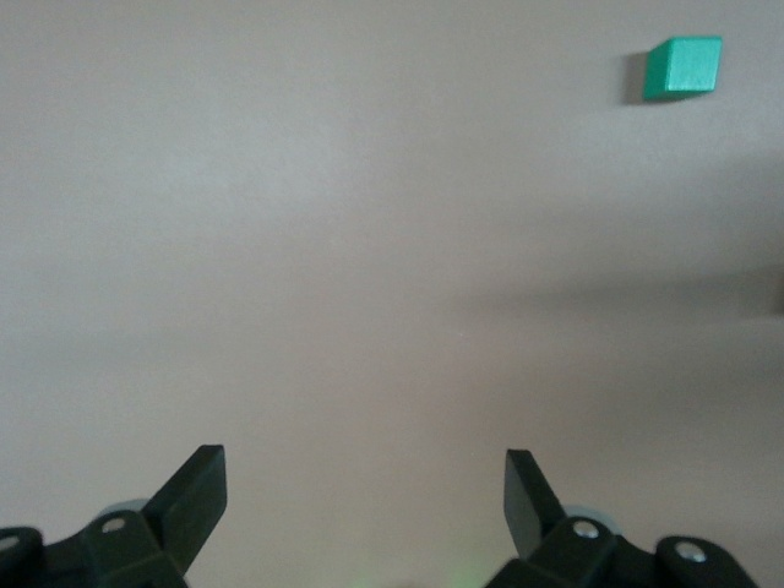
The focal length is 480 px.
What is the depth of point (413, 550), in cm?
66.3
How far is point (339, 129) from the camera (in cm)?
53.8
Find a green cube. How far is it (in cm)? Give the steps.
Location: (681, 70)
Edges: (682, 37), (682, 98)
Span in the image = 98 - 37 = 61 px
True span ≈ 5.7 cm
Depth = focal length × true span / span in the image = 480 × 5.7 / 61 = 44.9 cm
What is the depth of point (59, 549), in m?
0.103
